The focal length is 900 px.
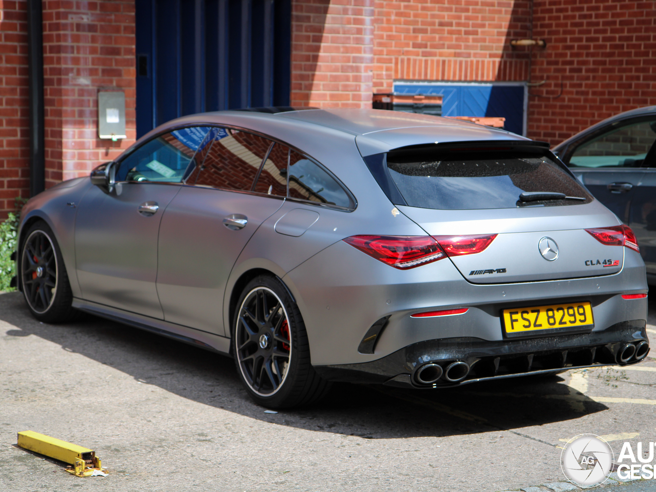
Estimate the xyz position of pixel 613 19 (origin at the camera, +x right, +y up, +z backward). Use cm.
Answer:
(373, 296, -1182)

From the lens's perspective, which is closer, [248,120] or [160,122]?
[248,120]

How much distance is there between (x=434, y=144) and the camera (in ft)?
14.9

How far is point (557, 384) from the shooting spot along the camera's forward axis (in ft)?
17.8

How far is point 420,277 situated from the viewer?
13.5 ft

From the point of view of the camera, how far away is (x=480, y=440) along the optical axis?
4388mm

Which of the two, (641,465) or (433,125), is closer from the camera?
(641,465)

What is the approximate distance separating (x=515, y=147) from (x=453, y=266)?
0.96 m

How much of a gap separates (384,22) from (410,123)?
6.99 m

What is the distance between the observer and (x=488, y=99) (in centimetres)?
1266

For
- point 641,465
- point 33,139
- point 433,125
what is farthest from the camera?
point 33,139

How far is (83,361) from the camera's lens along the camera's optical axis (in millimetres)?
5684

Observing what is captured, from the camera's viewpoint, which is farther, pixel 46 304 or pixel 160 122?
pixel 160 122

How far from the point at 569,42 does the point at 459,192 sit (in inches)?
346

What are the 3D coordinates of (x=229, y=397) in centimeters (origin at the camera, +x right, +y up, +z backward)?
(-55, -84, -503)

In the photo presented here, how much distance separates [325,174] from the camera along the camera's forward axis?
4.66 meters

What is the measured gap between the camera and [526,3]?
12.7 m

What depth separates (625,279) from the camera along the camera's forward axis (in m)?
4.58

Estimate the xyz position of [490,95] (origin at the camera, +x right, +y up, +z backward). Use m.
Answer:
(2.28, 2.11, -12.68)

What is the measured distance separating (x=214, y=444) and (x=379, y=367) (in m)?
0.86

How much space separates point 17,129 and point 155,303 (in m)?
3.98

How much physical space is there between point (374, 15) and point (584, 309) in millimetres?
7792

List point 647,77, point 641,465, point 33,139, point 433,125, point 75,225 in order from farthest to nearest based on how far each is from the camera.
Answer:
point 647,77, point 33,139, point 75,225, point 433,125, point 641,465
